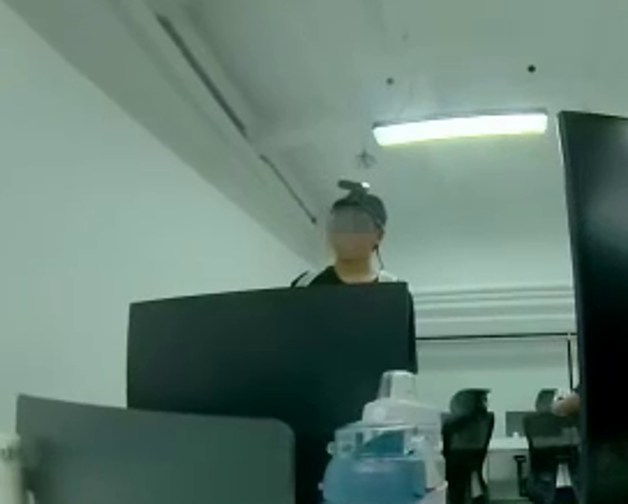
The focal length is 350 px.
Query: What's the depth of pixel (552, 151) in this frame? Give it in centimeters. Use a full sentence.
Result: Pixel (552, 151) lies at roughly 262.9cm from the camera.
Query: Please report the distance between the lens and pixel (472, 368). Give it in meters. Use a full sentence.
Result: In camera coordinates, pixel (472, 368) has a depth of 3.113m.
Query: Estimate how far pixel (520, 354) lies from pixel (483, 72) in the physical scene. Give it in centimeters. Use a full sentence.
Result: Pixel (520, 354) lies at a distance from pixel (483, 72) of about 257.7cm.
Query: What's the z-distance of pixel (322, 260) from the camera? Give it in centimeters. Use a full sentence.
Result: Pixel (322, 260) is at a depth of 405.6cm.
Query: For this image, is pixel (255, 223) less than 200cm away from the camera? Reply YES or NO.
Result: NO
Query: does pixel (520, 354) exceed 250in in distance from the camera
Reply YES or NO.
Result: NO
